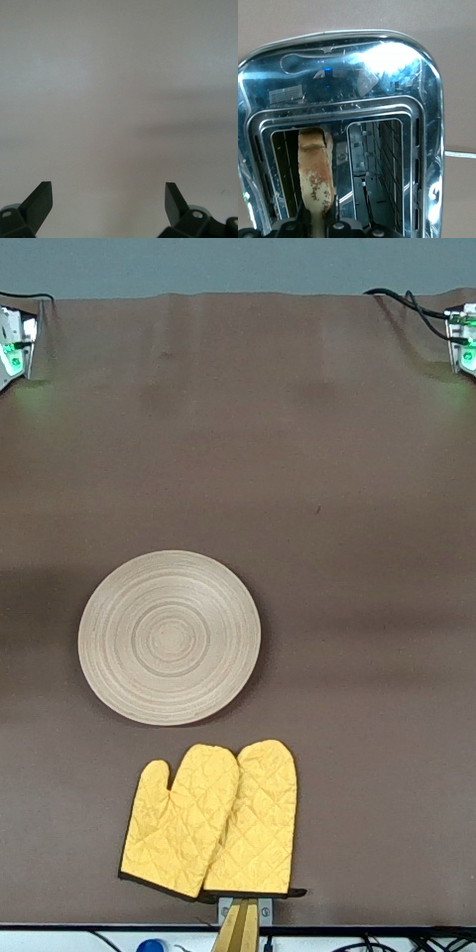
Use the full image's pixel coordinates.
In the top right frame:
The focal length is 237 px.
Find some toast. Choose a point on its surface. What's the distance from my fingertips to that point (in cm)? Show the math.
Where the fingertips would meet: at (320, 207), depth ~ 16.4 cm
Toast: at (316, 176), depth ~ 13.5 cm
Ahead = object depth - fingertip depth = 13.5 - 16.4 = -2.9 cm
Right of the fingertips ~ 0.0 cm
Down from the fingertips ~ -2.8 cm
Distance = sqrt(ahead**2 + right**2 + down**2) = sqrt((-2.9)**2 + 0.0**2 + (-2.8)**2) = 4.0 cm
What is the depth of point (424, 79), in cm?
14.7
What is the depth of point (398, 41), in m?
0.14
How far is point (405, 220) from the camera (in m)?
0.19
